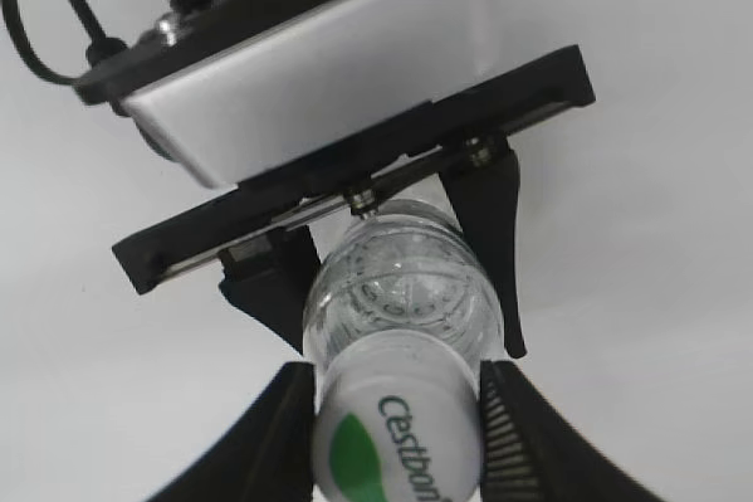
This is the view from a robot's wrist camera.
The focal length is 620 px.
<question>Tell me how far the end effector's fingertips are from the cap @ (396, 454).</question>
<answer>I'd put it at 1.6 cm.</answer>
